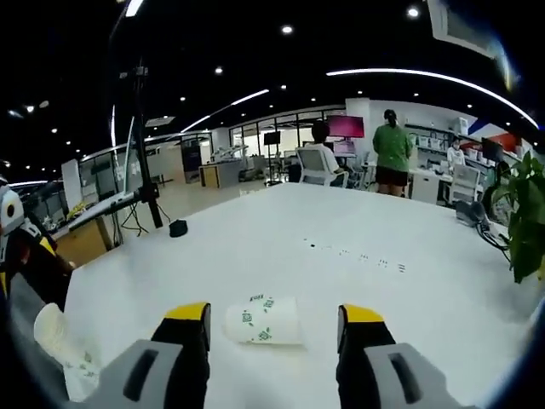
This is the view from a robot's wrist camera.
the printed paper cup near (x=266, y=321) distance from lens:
161 mm
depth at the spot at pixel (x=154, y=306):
232 mm
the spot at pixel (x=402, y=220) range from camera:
479 mm
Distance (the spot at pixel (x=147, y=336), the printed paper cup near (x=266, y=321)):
190 mm
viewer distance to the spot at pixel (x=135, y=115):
453 mm
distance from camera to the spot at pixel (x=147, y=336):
171 mm
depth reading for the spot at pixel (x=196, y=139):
5088 mm
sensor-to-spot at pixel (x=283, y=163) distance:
5027 mm
